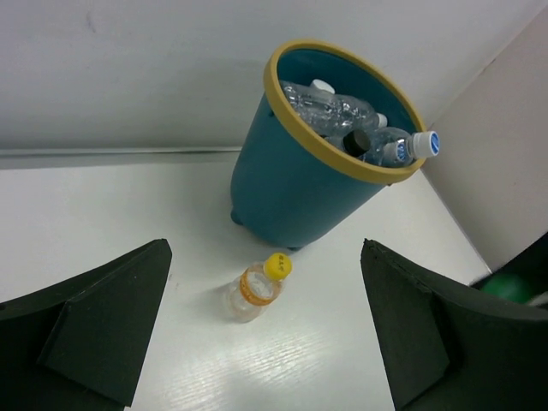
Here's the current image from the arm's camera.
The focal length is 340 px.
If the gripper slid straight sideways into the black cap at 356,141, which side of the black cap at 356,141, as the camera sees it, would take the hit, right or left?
left
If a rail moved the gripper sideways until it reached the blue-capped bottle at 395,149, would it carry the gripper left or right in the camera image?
right
